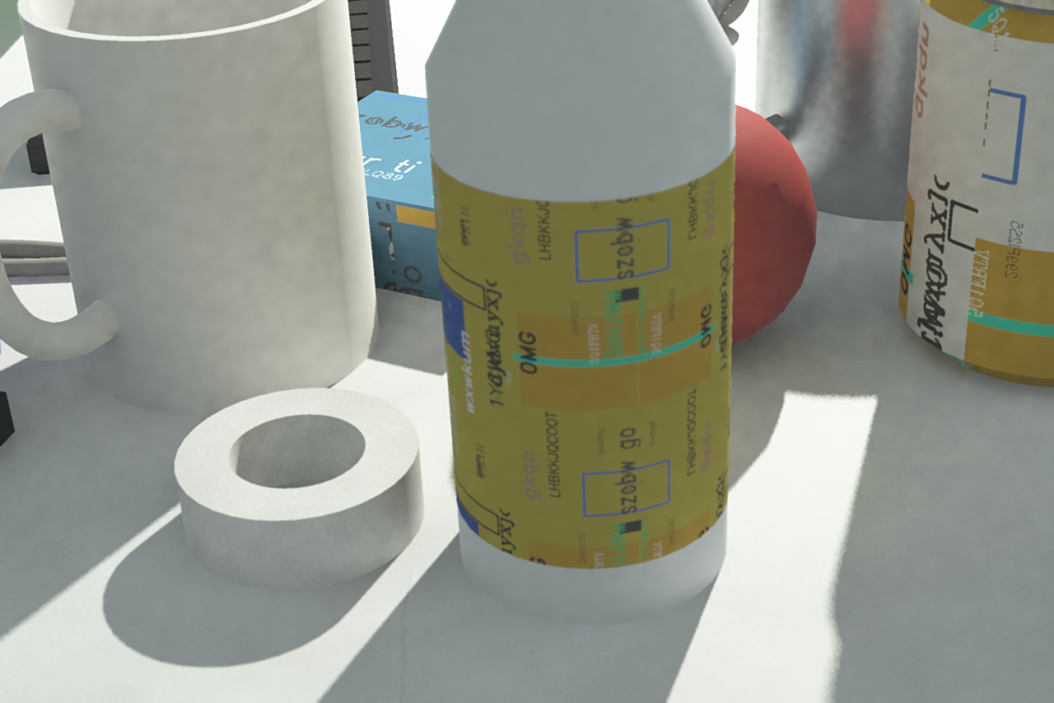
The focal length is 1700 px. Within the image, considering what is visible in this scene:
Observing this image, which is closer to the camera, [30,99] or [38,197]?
[30,99]

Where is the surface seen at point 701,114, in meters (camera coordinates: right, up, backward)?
(0.033, 0.044, -0.318)

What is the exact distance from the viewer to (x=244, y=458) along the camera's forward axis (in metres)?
0.406

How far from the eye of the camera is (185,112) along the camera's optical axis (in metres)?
0.407

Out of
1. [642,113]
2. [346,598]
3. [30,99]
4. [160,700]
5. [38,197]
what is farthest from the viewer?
[38,197]

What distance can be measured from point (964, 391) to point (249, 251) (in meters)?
0.188

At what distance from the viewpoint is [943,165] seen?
0.428 m

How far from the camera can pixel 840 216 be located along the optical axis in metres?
0.538

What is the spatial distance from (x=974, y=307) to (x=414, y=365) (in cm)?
15.0

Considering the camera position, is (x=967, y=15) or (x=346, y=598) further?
(x=967, y=15)

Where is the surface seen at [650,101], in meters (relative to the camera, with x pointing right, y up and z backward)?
(0.023, 0.046, -0.310)

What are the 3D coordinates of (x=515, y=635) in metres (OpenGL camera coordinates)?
(-0.002, -0.061, -0.363)

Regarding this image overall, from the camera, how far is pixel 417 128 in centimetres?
53.7

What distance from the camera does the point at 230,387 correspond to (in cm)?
44.4

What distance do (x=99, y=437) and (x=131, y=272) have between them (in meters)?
0.045

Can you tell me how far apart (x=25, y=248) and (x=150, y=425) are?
0.387 feet

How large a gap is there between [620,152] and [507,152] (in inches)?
0.83

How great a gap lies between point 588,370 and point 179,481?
10.8cm

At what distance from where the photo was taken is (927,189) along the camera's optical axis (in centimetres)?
43.8

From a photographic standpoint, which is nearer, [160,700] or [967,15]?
[160,700]

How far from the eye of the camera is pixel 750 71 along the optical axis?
0.655 metres

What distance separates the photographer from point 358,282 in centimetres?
45.9

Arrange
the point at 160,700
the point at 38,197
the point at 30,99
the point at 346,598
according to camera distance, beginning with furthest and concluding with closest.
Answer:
the point at 38,197, the point at 30,99, the point at 346,598, the point at 160,700
